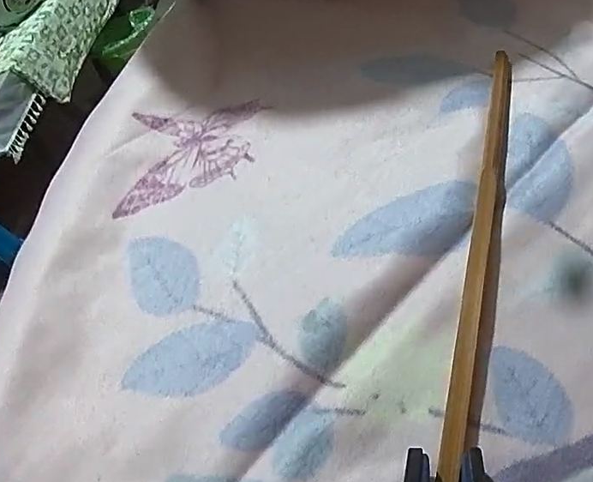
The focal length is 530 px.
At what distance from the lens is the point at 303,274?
165 millimetres

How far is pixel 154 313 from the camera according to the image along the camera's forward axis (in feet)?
0.57

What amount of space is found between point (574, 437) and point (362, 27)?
20.9 cm

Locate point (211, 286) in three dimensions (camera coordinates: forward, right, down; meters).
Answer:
(0.174, -0.029, 0.014)

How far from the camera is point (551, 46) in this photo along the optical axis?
0.671 feet

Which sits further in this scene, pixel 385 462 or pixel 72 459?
pixel 72 459

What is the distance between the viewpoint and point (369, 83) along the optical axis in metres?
0.22

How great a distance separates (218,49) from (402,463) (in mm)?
223

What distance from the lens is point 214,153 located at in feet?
0.71

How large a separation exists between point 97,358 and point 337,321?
8.5 centimetres

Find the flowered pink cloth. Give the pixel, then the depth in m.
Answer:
(272, 282), 0.167 m

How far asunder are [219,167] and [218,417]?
0.10 meters

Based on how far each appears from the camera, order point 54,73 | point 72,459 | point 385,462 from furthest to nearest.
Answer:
point 54,73
point 72,459
point 385,462

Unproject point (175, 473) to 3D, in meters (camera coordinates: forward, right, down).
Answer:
(0.137, -0.037, 0.063)

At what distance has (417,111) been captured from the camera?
19.7cm

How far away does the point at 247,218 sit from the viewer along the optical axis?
187mm

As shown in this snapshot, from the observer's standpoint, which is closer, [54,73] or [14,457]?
[14,457]

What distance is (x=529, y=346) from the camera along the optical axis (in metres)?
0.13
